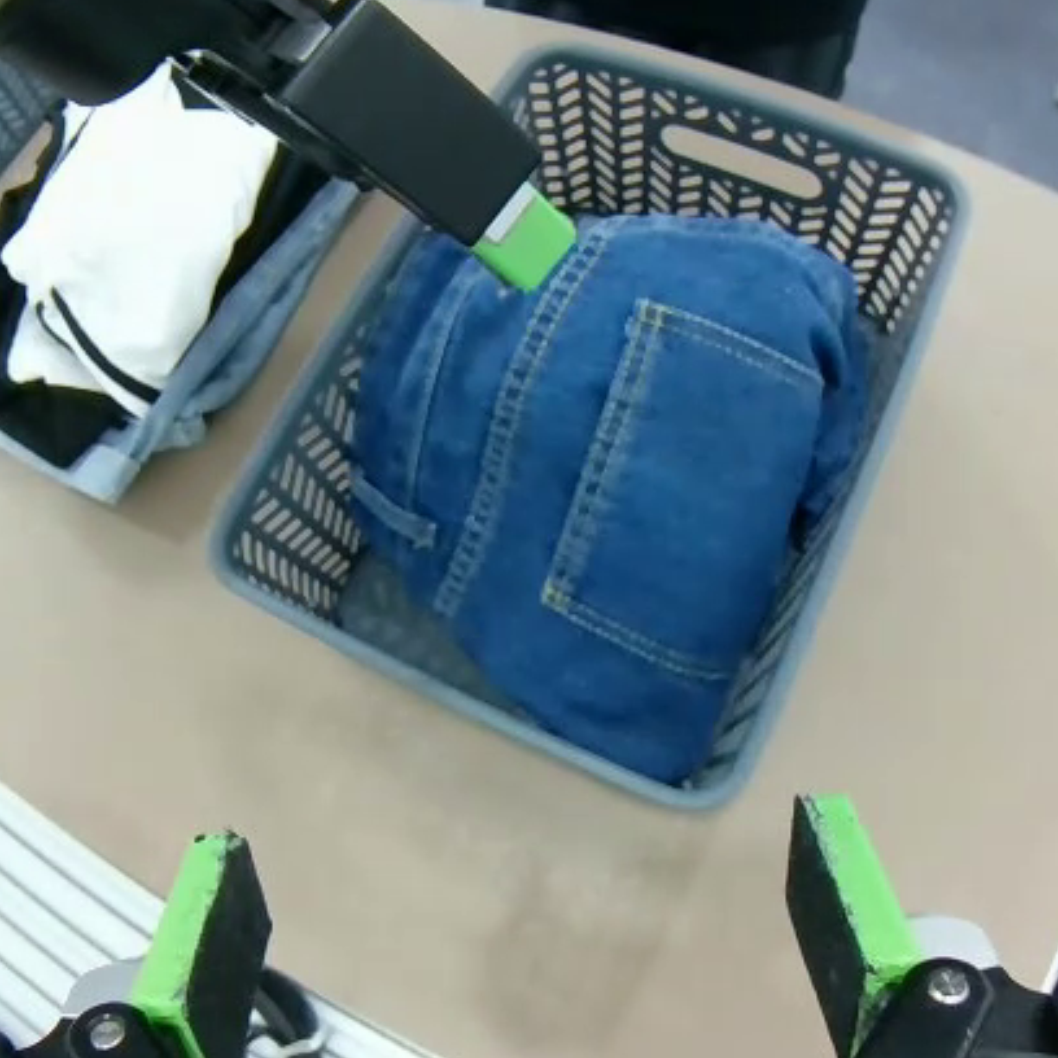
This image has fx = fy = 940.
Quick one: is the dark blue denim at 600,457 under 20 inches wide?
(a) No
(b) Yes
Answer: b
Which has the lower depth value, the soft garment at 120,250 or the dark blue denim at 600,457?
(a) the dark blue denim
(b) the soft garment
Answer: a
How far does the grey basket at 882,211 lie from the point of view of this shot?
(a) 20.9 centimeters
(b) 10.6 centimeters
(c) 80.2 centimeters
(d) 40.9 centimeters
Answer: d
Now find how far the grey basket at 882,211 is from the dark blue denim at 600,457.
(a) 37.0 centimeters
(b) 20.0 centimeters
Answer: b
